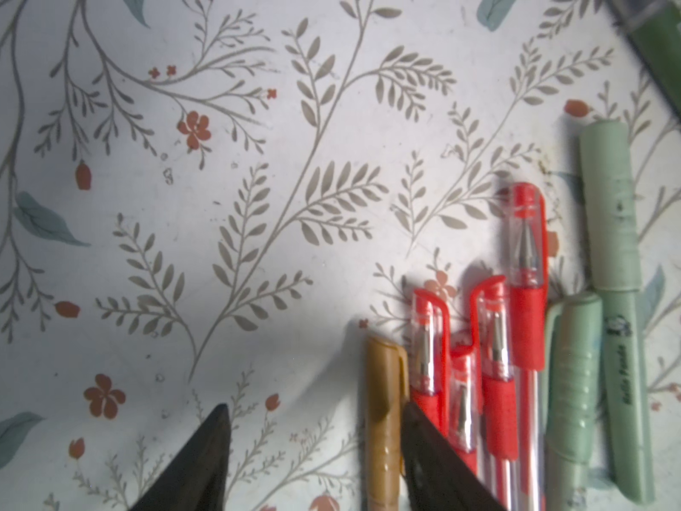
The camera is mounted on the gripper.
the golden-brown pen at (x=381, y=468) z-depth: 10.8 centimetres.
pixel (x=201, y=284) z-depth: 10.9 centimetres.
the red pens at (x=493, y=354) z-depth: 11.4 centimetres.
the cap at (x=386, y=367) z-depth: 10.6 centimetres.
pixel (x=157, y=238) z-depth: 10.6 centimetres.
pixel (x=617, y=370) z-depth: 11.8 centimetres.
